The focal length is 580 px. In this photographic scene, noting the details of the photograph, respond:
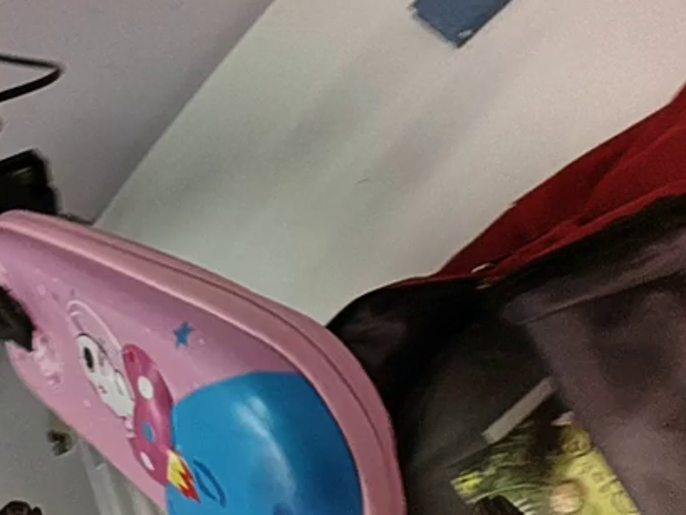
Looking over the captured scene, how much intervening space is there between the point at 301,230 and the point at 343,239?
2.00 inches

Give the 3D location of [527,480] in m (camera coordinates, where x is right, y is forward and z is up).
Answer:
(0.092, 0.259, -0.107)

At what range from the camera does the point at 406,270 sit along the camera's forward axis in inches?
18.00

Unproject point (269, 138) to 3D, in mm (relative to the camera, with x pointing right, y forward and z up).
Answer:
(-79, 615, 129)

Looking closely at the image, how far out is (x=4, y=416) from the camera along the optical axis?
0.715m

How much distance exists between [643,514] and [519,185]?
0.270m

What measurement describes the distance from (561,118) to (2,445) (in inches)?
31.37

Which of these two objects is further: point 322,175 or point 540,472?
point 322,175

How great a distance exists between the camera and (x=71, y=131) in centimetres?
69.6

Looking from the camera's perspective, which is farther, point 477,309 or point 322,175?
point 322,175

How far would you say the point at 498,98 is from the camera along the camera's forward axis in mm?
465

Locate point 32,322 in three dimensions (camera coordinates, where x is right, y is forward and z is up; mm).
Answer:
(-132, 221, -29)

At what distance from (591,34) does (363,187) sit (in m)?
0.243

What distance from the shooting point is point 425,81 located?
518 mm

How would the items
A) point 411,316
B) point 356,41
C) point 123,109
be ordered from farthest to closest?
point 123,109 → point 356,41 → point 411,316

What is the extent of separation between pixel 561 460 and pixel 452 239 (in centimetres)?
22.1

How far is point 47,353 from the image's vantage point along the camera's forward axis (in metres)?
0.217

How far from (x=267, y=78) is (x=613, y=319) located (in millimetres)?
529

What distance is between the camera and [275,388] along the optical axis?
0.115 meters

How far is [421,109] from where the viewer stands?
508mm

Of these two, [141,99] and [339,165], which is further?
[141,99]

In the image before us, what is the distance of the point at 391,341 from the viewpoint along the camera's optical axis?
36.8 cm

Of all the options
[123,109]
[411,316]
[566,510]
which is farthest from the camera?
[123,109]
